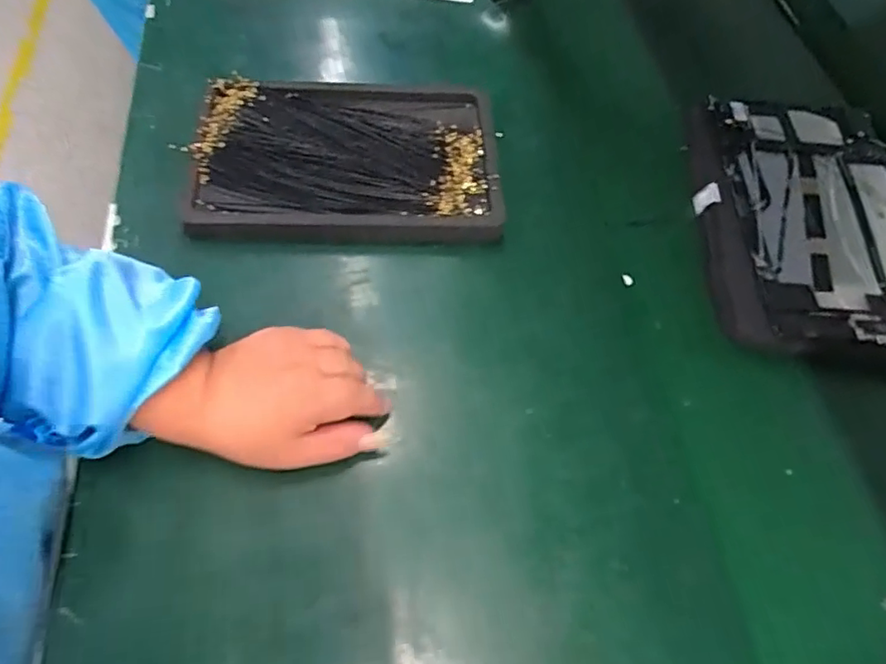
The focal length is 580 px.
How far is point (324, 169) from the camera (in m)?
0.466
